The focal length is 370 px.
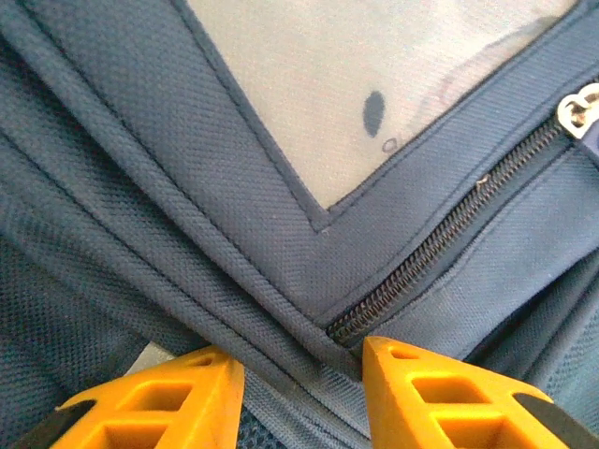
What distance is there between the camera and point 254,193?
0.251 ft

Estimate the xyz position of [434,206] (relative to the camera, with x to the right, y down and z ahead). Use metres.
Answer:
(0.037, -0.004, 0.096)

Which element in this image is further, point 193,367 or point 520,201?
point 520,201

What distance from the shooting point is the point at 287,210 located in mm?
81

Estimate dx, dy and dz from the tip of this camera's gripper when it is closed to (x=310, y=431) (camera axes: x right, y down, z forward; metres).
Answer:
(0.003, 0.020, 0.000)

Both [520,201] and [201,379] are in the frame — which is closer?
[201,379]

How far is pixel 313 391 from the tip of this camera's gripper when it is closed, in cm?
1.0

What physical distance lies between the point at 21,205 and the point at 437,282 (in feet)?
0.310

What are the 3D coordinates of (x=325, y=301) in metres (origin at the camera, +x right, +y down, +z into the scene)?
(0.007, 0.019, 0.087)

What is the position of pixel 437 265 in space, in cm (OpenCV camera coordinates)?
(3.8, 1.1, 9.7)

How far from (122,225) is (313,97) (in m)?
0.047

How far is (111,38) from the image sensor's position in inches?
2.50

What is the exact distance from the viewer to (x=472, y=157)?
9.8 cm

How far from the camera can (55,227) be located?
67 mm

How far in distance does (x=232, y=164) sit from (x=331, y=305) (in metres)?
0.041

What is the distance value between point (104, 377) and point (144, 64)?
2.69 inches

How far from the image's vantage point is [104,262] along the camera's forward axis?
68 millimetres

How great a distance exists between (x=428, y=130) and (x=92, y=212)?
0.079 meters

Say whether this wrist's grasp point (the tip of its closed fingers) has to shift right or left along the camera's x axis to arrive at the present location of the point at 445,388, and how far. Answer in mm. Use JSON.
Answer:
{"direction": "right", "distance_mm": 29}

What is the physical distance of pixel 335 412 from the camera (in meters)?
0.091

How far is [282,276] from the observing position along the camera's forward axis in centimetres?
8.2

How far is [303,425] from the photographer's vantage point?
92mm

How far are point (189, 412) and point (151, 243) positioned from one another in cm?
3.1

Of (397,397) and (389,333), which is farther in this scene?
(389,333)
